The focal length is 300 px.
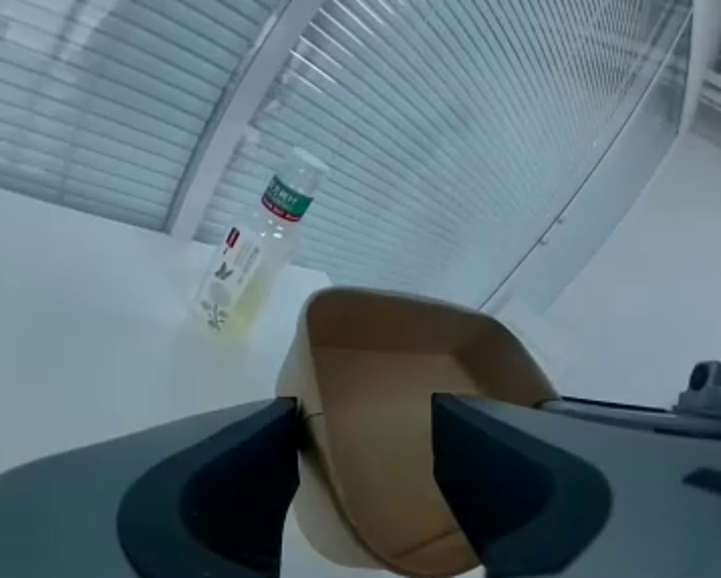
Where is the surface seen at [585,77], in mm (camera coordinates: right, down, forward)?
(594, -537, 571)

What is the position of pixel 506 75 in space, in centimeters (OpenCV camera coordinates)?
(29.0, -41.2, 47.4)

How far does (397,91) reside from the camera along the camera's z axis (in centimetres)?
41.1

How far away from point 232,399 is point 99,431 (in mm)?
113

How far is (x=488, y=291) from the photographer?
3.550 ft

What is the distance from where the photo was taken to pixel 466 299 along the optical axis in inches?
40.47

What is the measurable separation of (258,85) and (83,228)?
10.13 inches

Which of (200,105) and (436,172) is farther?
(436,172)

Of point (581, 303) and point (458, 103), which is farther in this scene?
point (581, 303)

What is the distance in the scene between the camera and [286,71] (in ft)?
1.06

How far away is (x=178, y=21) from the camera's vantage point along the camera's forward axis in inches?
8.78

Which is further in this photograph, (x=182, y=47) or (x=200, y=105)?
(x=200, y=105)

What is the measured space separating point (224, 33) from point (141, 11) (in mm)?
96

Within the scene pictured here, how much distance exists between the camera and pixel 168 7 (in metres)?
0.21

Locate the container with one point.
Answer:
[389, 431]

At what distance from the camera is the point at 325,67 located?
0.34m

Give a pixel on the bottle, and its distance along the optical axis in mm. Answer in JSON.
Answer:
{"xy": [256, 246], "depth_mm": 250}

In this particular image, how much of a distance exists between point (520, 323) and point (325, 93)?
1232 millimetres

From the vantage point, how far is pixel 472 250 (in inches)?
32.93
